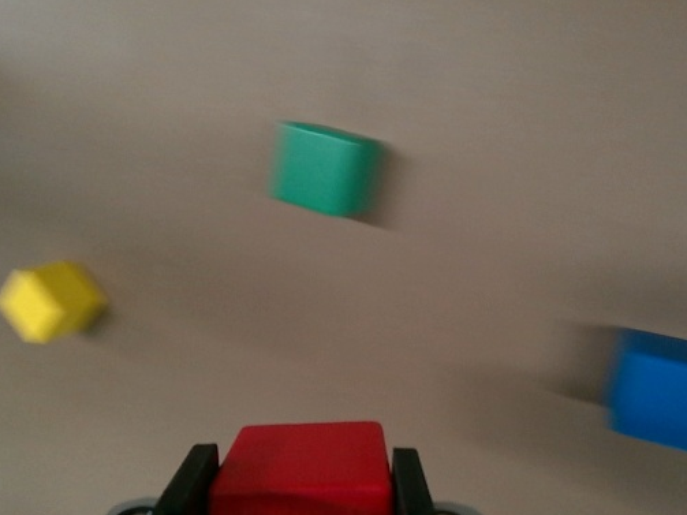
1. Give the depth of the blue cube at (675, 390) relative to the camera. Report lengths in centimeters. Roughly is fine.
28 cm
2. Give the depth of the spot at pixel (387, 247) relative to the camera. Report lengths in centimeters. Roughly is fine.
37 cm
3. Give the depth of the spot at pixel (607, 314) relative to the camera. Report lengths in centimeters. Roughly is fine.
32 cm
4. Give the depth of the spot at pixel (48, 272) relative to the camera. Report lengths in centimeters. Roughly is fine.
46 cm
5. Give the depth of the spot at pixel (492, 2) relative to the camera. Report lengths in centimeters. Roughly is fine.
32 cm
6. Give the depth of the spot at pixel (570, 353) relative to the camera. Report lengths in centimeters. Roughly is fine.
34 cm
